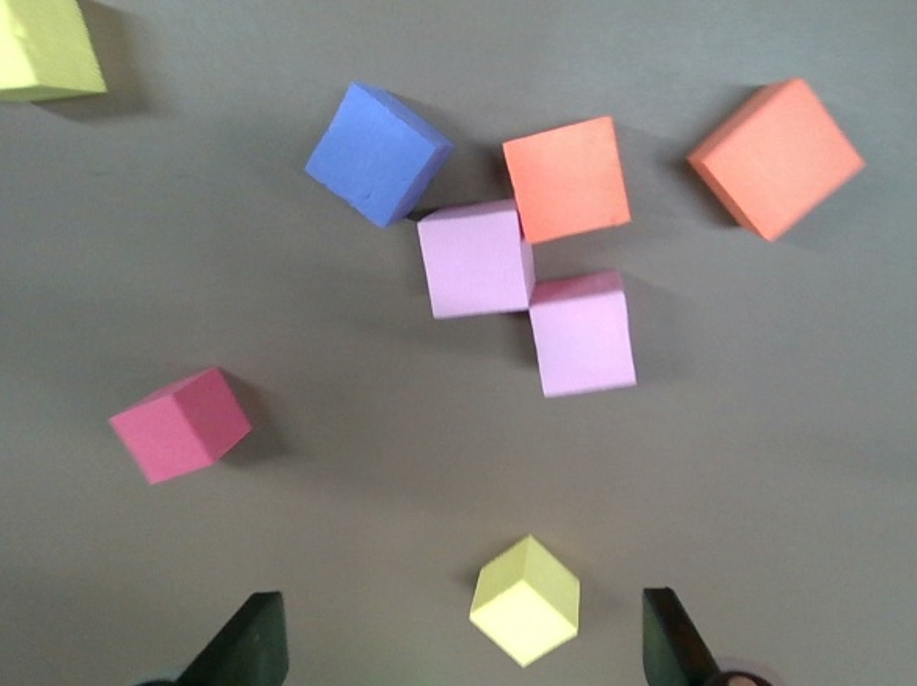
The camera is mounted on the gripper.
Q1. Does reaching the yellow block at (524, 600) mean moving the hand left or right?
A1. From what I can see, right.

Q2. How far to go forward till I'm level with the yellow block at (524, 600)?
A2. Roughly 0.284 metres.

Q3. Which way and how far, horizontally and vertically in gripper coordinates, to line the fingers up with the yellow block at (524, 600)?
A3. It's 0.028 metres right and 0.144 metres down in the gripper's frame.

